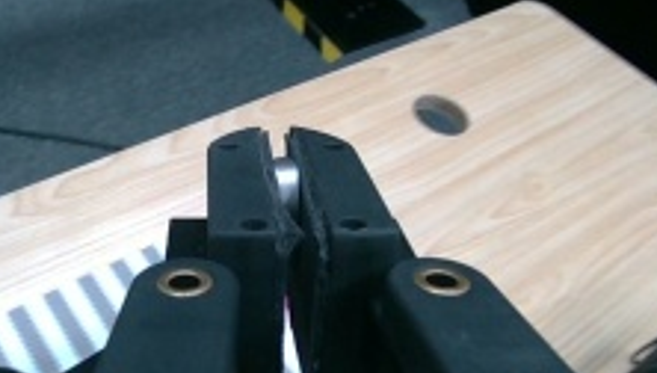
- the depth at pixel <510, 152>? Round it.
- 0.57 meters
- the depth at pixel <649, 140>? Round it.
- 0.63 meters
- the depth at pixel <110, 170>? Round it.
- 0.44 meters
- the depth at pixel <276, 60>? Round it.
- 1.63 meters
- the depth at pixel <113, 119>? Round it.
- 1.36 meters
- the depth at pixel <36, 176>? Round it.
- 1.21 meters
